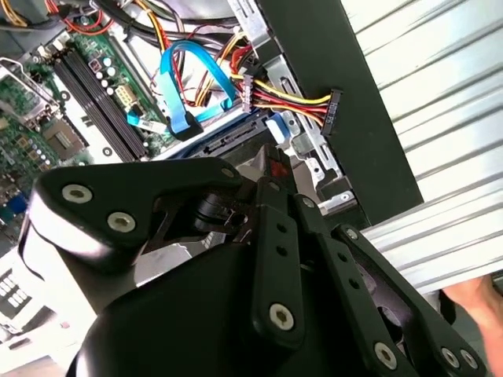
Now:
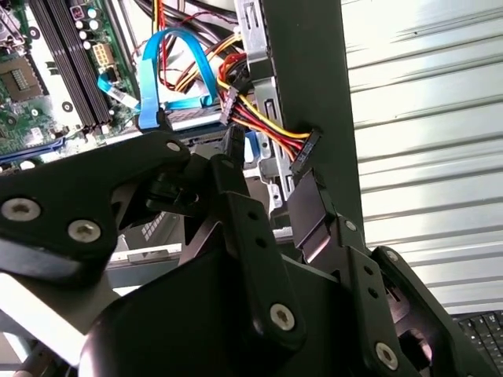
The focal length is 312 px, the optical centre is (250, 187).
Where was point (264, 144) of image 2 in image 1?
[291, 122]
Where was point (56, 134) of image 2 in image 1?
hidden
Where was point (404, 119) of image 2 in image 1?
[426, 65]
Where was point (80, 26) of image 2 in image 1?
[100, 76]
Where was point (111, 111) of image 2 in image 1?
[146, 143]
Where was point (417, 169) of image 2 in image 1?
[456, 111]
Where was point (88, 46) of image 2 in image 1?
[111, 92]
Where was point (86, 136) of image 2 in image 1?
hidden
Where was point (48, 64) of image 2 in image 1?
[82, 118]
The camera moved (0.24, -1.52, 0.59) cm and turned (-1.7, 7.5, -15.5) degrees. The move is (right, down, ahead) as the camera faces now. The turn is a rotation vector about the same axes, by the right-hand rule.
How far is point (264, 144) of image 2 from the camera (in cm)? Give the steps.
Match in image 1: (291, 122)
Lens distortion: small
Corrected for the turn = (291, 122) rotated by (1.7, -7.5, 15.5) degrees = (268, 121)
Shift in y = 121 - 144 = -23 px
Pixels from centre = 121 - 187 = -66 px
Depth = (focal length * move down - pixels from centre * move ahead) / shift = (312 * (-1.52) - (-66) * 0.59) / (-23) = (-474.24 - (-38.94)) / (-23) = -435.3 / (-23) = 18.9 cm
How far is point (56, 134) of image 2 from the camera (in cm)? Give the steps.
Match in image 1: hidden, so can't triangulate
Depth ~ 34.8 cm
